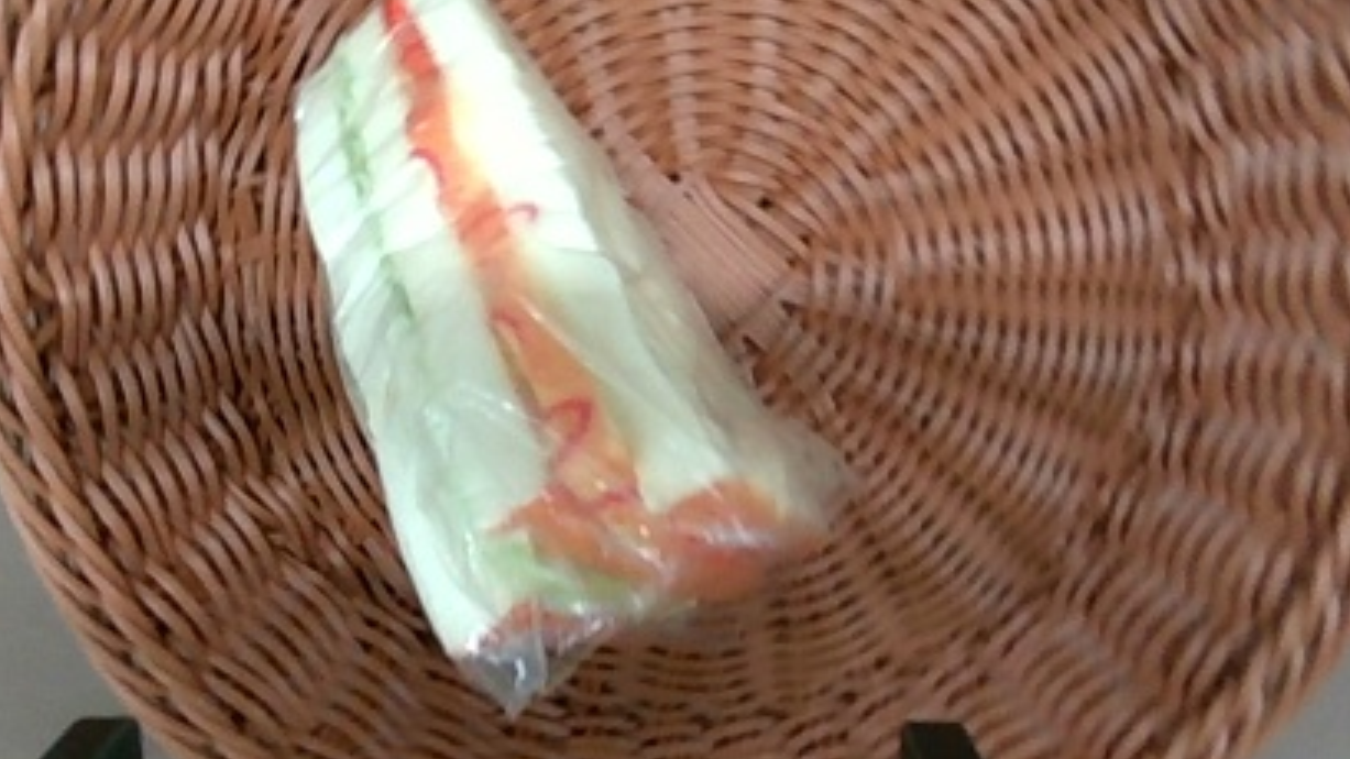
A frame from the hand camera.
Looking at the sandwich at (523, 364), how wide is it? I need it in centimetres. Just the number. 5.9
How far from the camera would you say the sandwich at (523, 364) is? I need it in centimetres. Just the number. 19.0
